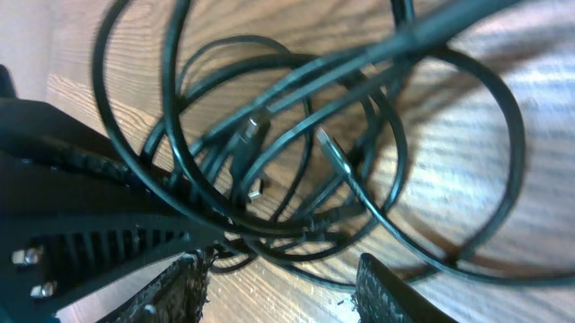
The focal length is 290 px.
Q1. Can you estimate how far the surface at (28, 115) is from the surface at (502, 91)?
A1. 17.8 cm

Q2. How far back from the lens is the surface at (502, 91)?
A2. 12.2 cm

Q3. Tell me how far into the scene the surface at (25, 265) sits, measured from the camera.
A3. 8.8 cm

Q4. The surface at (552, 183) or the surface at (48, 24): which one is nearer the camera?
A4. the surface at (552, 183)

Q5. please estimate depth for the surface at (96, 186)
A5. 9.1 cm

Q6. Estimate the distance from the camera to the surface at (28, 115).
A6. 9.3 cm

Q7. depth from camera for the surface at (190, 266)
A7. 7.8 cm

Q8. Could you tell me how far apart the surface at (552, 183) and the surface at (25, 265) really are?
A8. 18.6 cm

